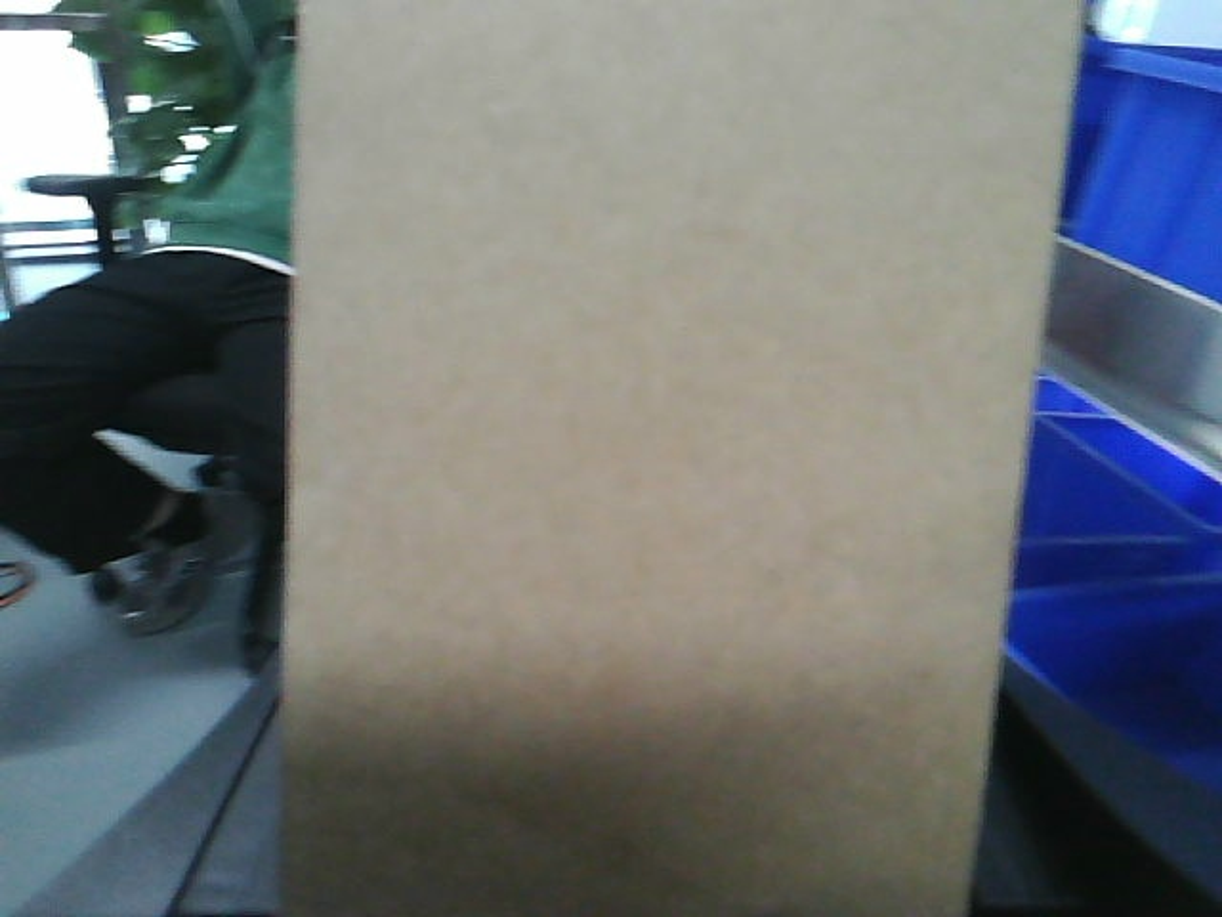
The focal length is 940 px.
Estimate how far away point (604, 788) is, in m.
0.072
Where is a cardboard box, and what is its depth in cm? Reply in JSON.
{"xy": [669, 459], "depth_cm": 7.0}
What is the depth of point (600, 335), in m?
0.069
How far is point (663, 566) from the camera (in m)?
0.071
